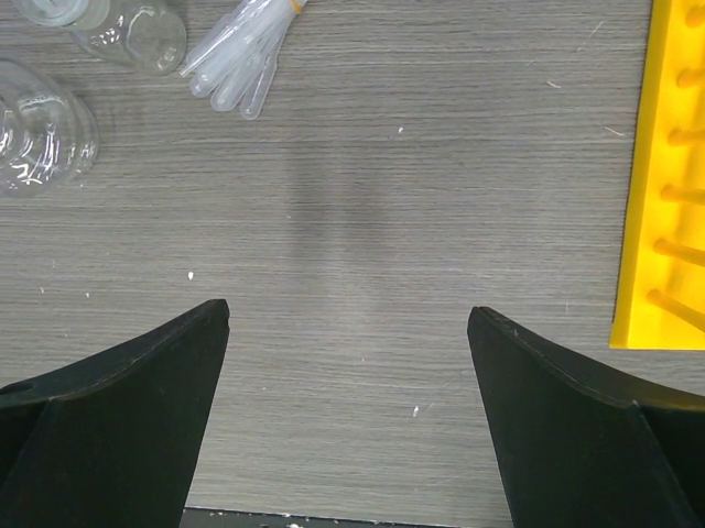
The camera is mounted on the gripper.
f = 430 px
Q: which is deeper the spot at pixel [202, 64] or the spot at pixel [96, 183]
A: the spot at pixel [96, 183]
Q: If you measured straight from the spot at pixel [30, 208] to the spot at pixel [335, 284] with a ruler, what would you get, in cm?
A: ~22.1 centimeters
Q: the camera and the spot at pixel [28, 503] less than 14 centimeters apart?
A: yes
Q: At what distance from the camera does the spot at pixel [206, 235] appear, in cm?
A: ~29.5 centimeters
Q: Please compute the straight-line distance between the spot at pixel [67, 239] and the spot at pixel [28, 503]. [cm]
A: ~28.9 centimeters
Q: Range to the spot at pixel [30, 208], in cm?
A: ~30.0 centimeters
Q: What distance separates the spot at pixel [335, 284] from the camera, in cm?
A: ~29.5 centimeters
